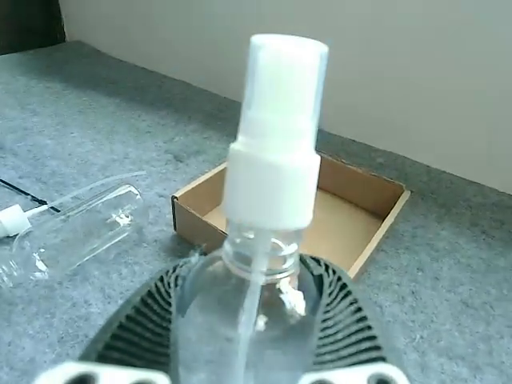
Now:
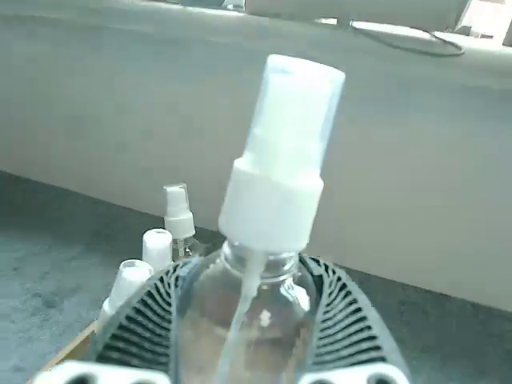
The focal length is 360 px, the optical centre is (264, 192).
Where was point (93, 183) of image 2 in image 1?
[204, 76]
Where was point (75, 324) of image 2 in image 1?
[200, 174]
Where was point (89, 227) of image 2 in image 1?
[202, 110]
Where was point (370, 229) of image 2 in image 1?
[472, 127]
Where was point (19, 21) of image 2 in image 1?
out of view
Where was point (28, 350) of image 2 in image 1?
[166, 186]
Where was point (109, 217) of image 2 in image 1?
[218, 105]
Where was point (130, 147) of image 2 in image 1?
[242, 39]
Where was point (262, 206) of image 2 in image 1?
moved
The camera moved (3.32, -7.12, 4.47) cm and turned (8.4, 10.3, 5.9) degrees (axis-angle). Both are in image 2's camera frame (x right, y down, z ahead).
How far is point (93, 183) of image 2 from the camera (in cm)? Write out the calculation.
In image 1: (204, 76)
Lens distortion: small
With the camera's turn undone = (204, 76) rotated by (-8.4, -10.3, -5.9) degrees = (129, 138)
Disparity in y = 138 − 183 = -45 px
Pixels from centre = 138 − 192 = -54 px
Depth = (focal length × move down − pixels from centre × move ahead) / disparity = (360 × (-7.12) − (-54) × 4.47) / (-45) = (-2563.2 − (-241.38)) / (-45) = -2321.82 / (-45) = 51.6 cm
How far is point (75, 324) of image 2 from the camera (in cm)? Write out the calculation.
In image 1: (200, 174)
Lens distortion: small
With the camera's turn undone = (200, 174) rotated by (-8.4, -10.3, -5.9) degrees = (131, 238)
Disparity in y = 238 − 324 = -86 px
Pixels from centre = 238 − 192 = 46 px
Depth = (focal length × move down − pixels from centre × move ahead) / disparity = (360 × (-7.12) − 46 × 4.47) / (-86) = (-2563.2 − 205.62) / (-86) = -2768.82 / (-86) = 32.2 cm
